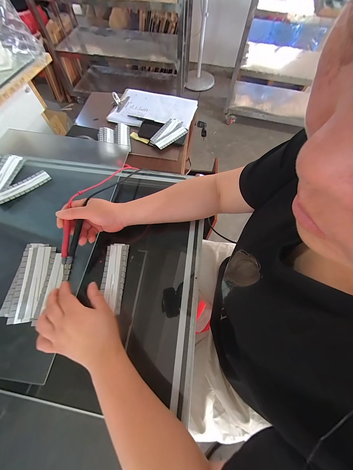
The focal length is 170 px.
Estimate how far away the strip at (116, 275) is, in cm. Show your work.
Opposite edges: (124, 243), (114, 314)
Physical size ≈ 13.5 cm
Size in the image = √((124 − 114)² + (314 − 243)²) = 72 px
Depth = focal length × physical size ÷ size in the image = 170 × 13.5 ÷ 72 = 31.9 cm
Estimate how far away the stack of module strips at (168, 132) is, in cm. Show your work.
Opposite edges: (151, 145), (182, 122)
Physical size ≈ 13.3 cm
Size in the image = √((182 − 151)² + (145 − 122)²) = 39 px
Depth = focal length × physical size ÷ size in the image = 170 × 13.3 ÷ 39 = 58.0 cm
